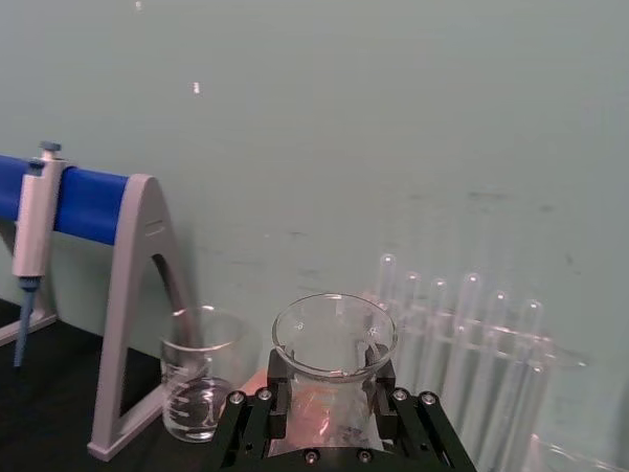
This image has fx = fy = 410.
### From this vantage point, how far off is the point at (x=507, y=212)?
~0.354 m.

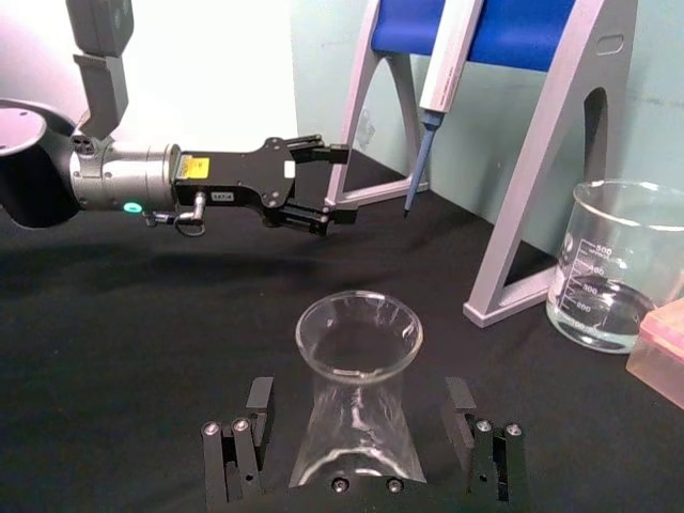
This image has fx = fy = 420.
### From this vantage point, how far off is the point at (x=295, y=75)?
~1.002 m.

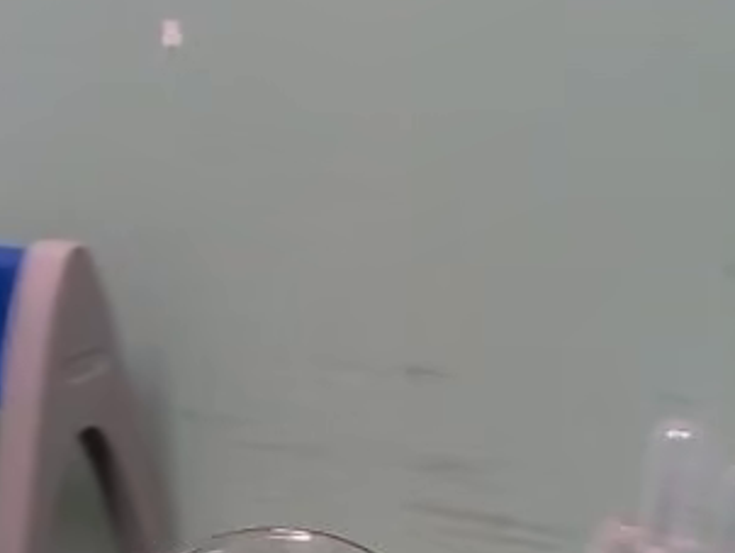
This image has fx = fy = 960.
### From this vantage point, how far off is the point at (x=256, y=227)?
~0.444 m.

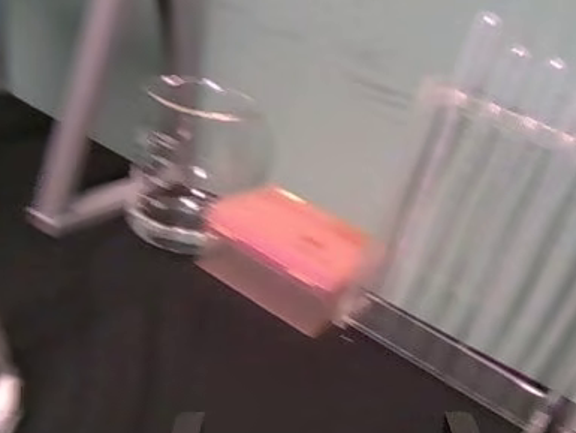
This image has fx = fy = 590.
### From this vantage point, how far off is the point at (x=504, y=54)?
~0.394 m.

